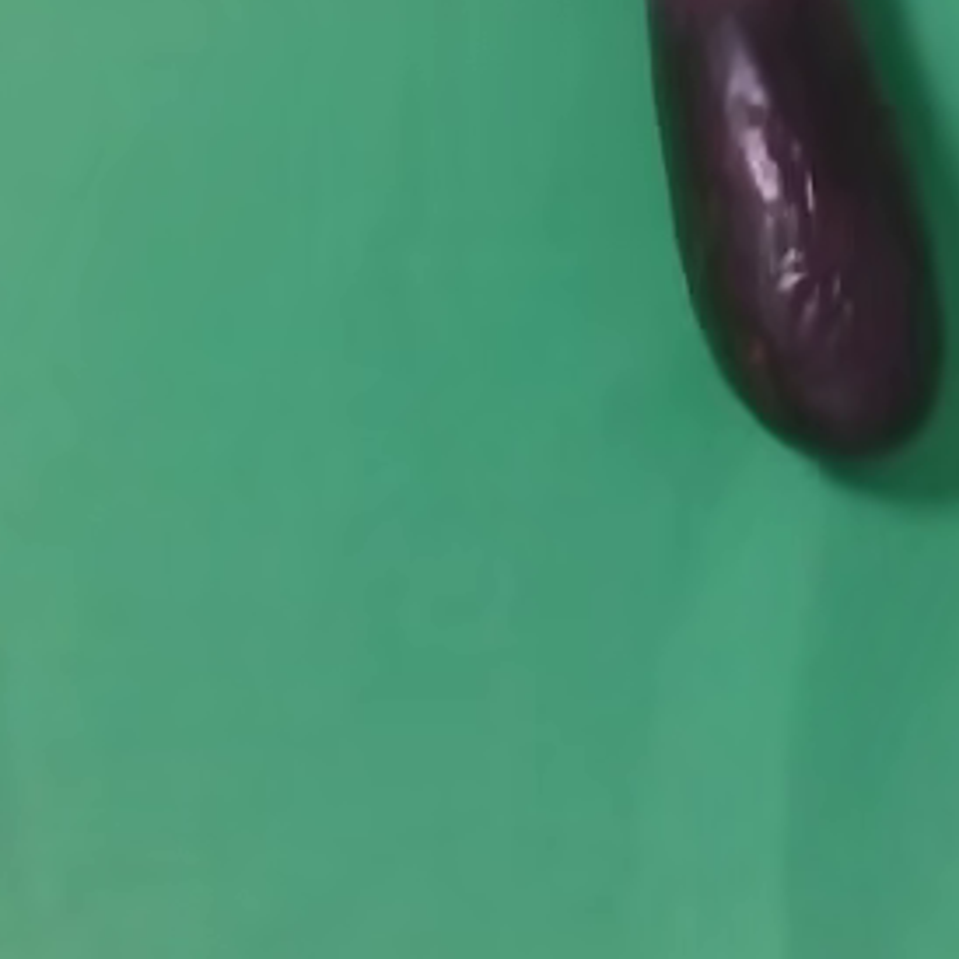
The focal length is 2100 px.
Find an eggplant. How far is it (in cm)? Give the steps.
Location: (799, 229)
Endpoints: (653, 64), (853, 10)
Size in pixels = √((853 − 653)² + (64 − 10)²) = 207 px
Physical size ≈ 3.6 cm
Distance = focal length × physical size ÷ size in pixels = 2100 × 3.6 ÷ 207 = 36.5 cm
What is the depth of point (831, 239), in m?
0.350
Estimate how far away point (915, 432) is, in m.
0.378
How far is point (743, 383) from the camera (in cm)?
36.0
